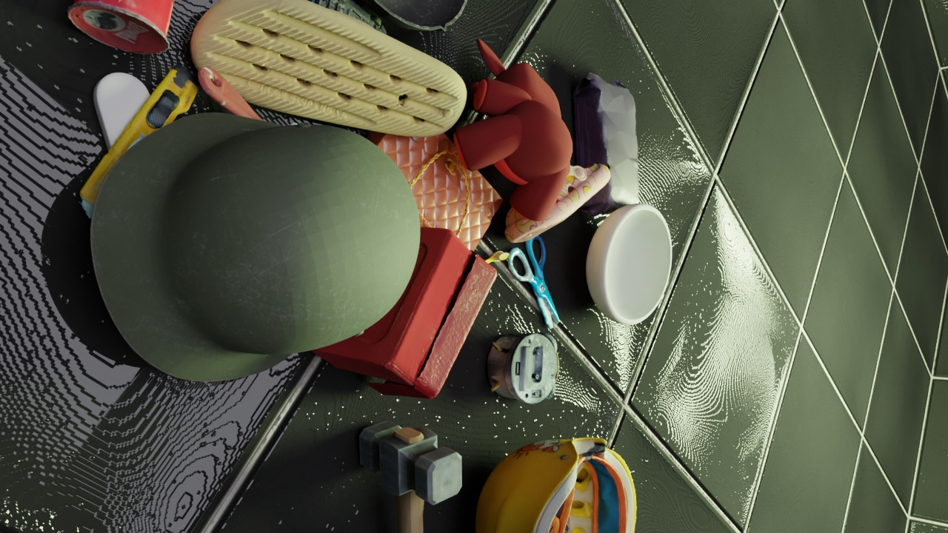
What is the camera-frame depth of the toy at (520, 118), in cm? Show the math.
Edges: (525, 62), (527, 218)
Actual span across the view: about 18.5 cm
Apparent span = sqrt((527 - 525)^2 + (218 - 62)^2) = 156 px
Focal length: about 680 px
Depth = focal length * actual span / apparent span = 680 * 18.5 / 156 = 80.6 cm
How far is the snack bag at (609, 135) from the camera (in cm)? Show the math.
Edges: (593, 73), (598, 214)
Actual span across the view: about 20.8 cm
Apparent span = sqrt((598 - 593)^2 + (214 - 73)^2) = 141 px
Depth = focal length * actual span / apparent span = 680 * 20.8 / 141 = 100.3 cm
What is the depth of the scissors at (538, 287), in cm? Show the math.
Edges: (531, 238), (549, 329)
Actual span across the view: about 12.6 cm
Apparent span = sqrt((549 - 531)^2 + (329 - 238)^2) = 93 px
Depth = focal length * actual span / apparent span = 680 * 12.6 / 93 = 92.1 cm
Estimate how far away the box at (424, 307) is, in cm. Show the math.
Edges: (480, 256), (369, 384)
Actual span across the view: about 17.1 cm
Apparent span = sqrt((480 - 369)^2 + (384 - 256)^2) = 169 px
Depth = focal length * actual span / apparent span = 680 * 17.1 / 169 = 68.8 cm
